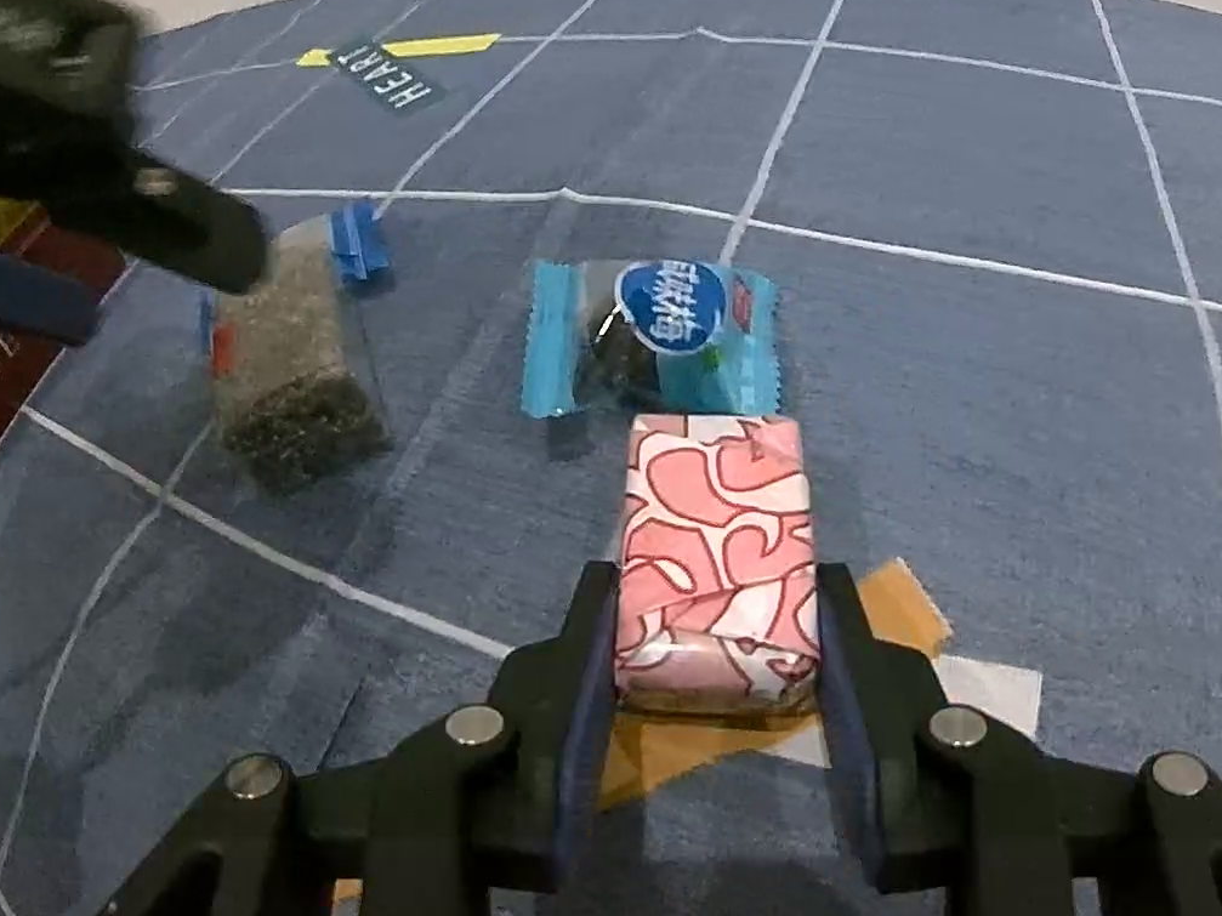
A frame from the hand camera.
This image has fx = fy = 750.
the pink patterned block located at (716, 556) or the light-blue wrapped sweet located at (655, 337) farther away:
light-blue wrapped sweet
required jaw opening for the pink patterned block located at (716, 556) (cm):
3.0
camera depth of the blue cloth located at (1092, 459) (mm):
142
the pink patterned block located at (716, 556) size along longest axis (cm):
4.9
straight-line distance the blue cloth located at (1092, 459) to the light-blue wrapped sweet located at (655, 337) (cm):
9.4
